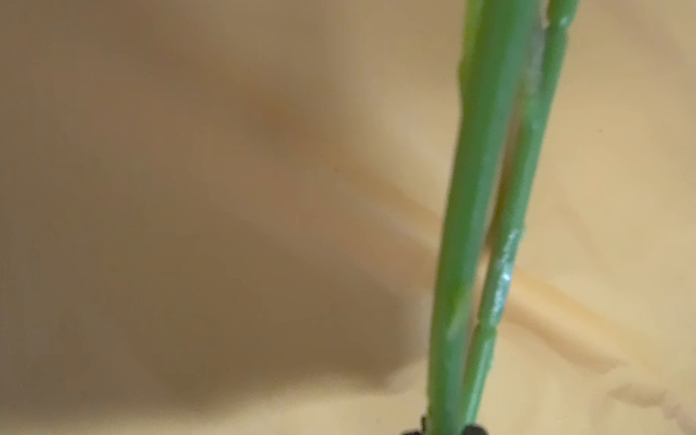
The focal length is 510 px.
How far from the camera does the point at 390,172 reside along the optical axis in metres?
0.088

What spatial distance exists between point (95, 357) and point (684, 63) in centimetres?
11.8

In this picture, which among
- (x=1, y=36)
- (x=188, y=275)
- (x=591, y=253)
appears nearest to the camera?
(x=1, y=36)

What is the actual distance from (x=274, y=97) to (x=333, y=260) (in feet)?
0.097

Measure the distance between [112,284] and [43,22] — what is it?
0.035 metres

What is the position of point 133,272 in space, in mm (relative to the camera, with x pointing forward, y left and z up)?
(83, 31, -7)

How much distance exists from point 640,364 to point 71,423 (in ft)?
0.429

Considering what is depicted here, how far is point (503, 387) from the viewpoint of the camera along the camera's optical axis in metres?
0.122

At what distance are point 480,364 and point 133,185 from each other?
76 mm

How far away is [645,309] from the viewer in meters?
0.126

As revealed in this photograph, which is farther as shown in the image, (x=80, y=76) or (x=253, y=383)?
(x=253, y=383)

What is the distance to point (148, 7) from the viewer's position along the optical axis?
0.067 meters

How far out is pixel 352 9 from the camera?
2.89 inches

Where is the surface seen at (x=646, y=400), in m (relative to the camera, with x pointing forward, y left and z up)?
(0.145, -0.088, -0.050)

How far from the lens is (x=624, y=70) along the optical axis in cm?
9.2

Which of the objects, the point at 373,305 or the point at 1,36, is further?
the point at 373,305

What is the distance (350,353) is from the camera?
10.3 centimetres

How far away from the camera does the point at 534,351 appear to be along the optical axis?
0.392 feet

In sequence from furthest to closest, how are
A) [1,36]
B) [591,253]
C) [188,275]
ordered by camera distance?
[591,253], [188,275], [1,36]

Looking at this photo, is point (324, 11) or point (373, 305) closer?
point (324, 11)

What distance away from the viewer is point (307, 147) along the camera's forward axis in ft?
0.267

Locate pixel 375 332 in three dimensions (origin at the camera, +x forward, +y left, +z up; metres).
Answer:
(0.103, -0.006, -0.020)

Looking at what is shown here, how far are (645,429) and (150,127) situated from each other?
158 millimetres
